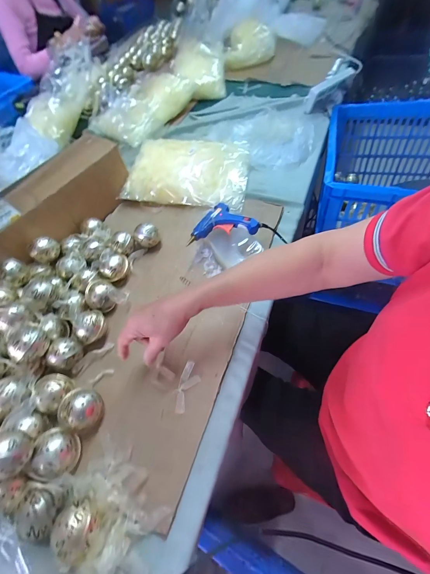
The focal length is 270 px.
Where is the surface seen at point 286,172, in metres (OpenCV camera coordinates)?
(0.192, -0.305, 0.708)

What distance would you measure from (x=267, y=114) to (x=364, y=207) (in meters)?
0.410

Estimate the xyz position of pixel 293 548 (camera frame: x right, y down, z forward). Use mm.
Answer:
(253, 849, 862)

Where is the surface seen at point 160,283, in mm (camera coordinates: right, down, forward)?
(-112, -8, 548)

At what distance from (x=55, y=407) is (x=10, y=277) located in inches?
10.25

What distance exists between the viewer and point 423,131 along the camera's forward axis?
83.6 centimetres

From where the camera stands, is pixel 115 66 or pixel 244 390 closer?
pixel 244 390

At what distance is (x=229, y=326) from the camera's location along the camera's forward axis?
0.473m

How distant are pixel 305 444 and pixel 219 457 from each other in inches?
9.11

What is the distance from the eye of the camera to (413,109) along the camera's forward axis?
31.53 inches

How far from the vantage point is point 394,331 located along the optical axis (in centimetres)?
28.8

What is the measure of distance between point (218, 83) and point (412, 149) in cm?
69.2

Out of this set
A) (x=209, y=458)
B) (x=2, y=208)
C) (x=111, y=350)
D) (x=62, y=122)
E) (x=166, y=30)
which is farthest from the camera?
(x=166, y=30)

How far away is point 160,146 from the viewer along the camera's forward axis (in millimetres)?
683

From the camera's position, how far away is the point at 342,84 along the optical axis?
881mm

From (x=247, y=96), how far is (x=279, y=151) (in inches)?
14.46

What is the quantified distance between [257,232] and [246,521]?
94.5 cm

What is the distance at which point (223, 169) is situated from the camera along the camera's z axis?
66.1 cm

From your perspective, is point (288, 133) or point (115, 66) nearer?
point (288, 133)

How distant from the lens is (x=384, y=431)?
27.9 cm

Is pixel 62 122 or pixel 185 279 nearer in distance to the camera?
pixel 185 279

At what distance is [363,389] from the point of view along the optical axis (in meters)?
0.349

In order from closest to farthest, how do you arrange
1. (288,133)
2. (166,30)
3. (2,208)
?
(2,208)
(288,133)
(166,30)
